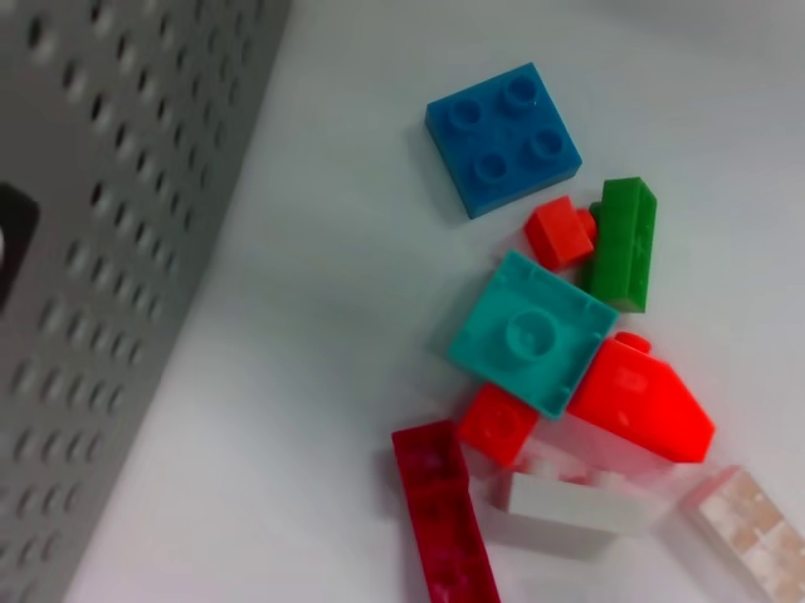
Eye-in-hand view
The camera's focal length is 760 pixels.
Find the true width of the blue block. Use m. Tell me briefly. The real width of the blue block is roughly 0.032 m.
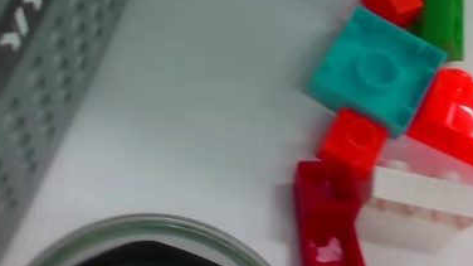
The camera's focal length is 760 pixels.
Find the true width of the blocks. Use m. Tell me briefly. The real width of the blocks is roughly 0.031 m.
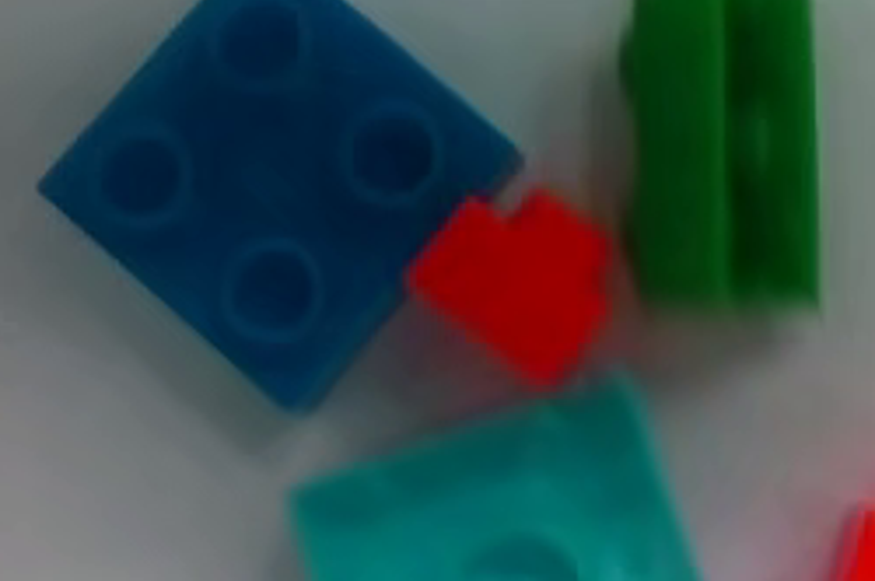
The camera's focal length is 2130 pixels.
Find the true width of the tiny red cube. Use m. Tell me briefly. The real width of the tiny red cube is roughly 0.016 m.
